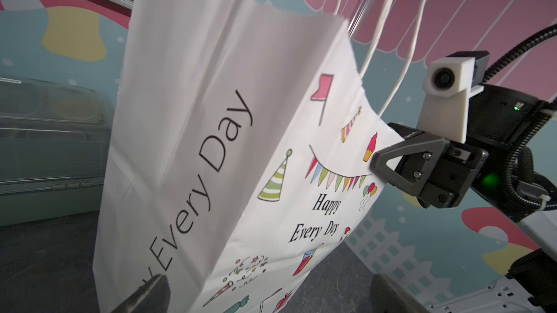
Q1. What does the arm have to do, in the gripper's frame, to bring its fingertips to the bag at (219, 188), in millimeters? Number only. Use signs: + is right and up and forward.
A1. [-29, +23, +45]

